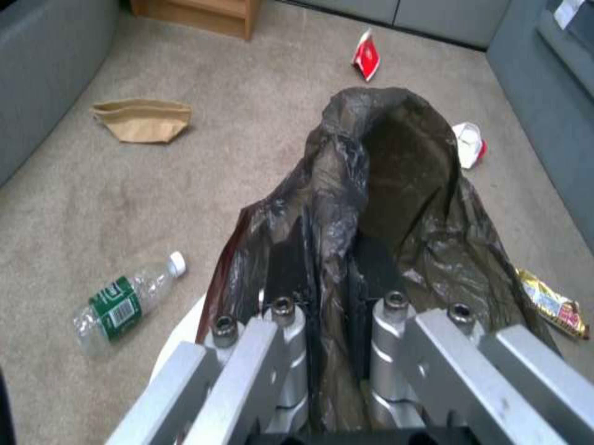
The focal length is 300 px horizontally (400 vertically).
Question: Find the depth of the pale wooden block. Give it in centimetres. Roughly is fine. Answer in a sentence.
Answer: I can't see the pale wooden block here.

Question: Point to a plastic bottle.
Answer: <124, 299>

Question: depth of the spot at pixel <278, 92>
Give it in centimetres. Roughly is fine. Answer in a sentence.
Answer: The estimated depth of the spot at pixel <278, 92> from the camera is 92 cm.

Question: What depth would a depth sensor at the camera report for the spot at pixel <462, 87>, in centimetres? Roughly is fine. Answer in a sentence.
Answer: The image puts the spot at pixel <462, 87> at a depth of 113 cm.

